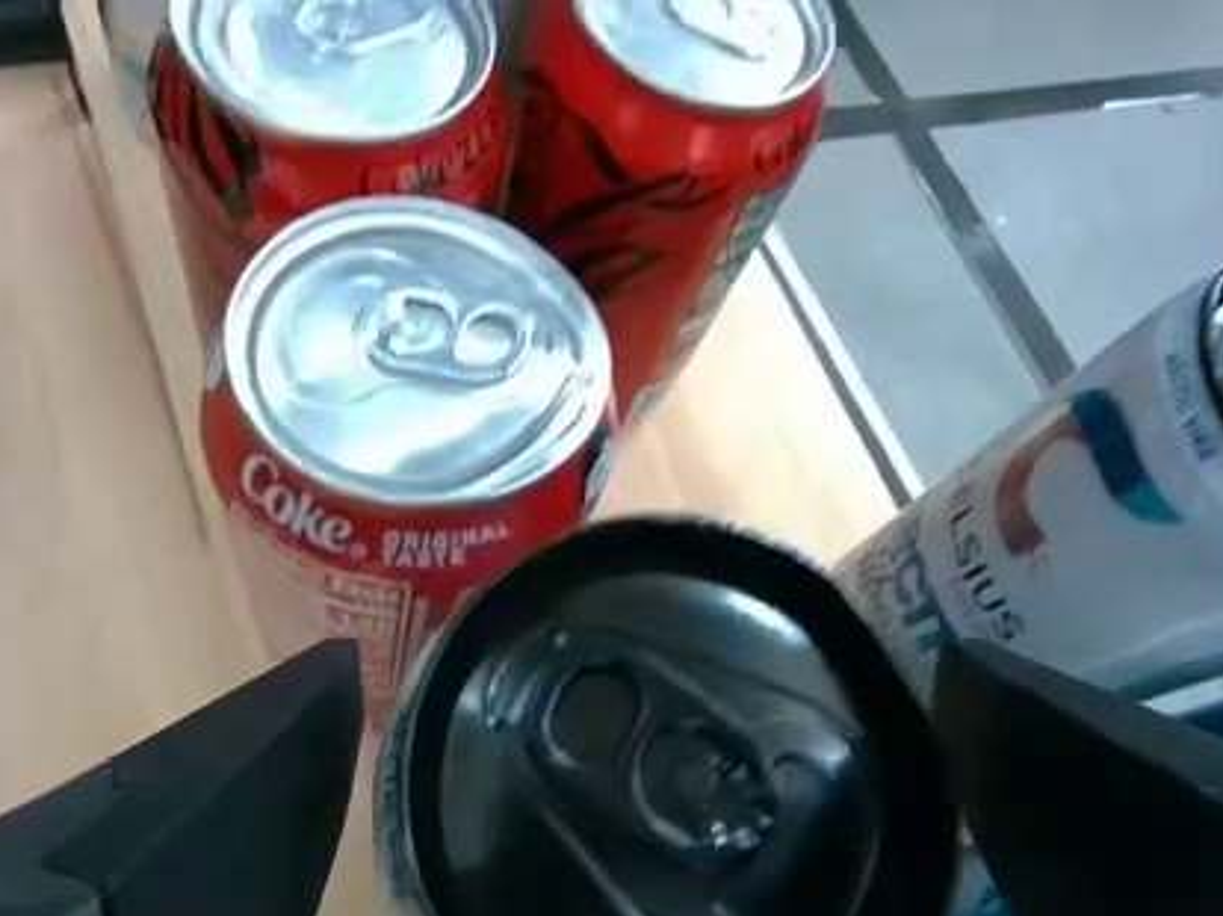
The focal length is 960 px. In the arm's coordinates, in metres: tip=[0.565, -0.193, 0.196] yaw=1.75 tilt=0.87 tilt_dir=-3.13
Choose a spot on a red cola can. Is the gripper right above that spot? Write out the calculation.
Red cola can: pixel (415, 415)
Going straight down, the gripper lands at: (671, 688)
Gap right in the picture ~ -0.032 m
Gap up in the picture ~ 0.042 m
Picture right, in the arm's axes = (cos(yaw), sin(yaw)) = (cos(1.75), sin(1.75)) = (-0.178, 0.984)
Picture up, in the arm's axes = (-sin(yaw), cos(yaw)) = (-0.984, -0.178)
Move = gap right * picture right + gap up * picture up = -0.032 * (-0.178, 0.984) + 0.042 * (-0.984, -0.178) = (-0.036, -0.039) m
Target = tip + move = (0.565, -0.193) + (-0.036, -0.039) = (0.529, -0.232) m
Distance to move = sqrt((-0.036)**2 + (-0.039)**2) = 0.053 m
Lined up (within 0.02 m)? 0.053 >= 0.02, so no
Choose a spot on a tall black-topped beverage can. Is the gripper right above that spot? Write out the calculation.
Tall black-topped beverage can: pixel (669, 772)
Going straight down, the gripper lands at: (671, 688)
Gap right in the picture ~ -0.004 m
Gap up in the picture ~ -0.013 m
Picture right, in the arm's axes = (cos(yaw), sin(yaw)) = (cos(1.75), sin(1.75)) = (-0.178, 0.984)
Picture up, in the arm's axes = (-sin(yaw), cos(yaw)) = (-0.984, -0.178)
Move = gap right * picture right + gap up * picture up = -0.004 * (-0.178, 0.984) + (-0.013) * (-0.984, -0.178) = (0.014, -0.002) m
Target = tip + move = (0.565, -0.193) + (0.014, -0.002) = (0.579, -0.195) m
Distance to move = sqrt(0.014**2 + (-0.002)**2) = 0.014 m
Lined up (within 0.02 m)? 0.014 < 0.02, so yes
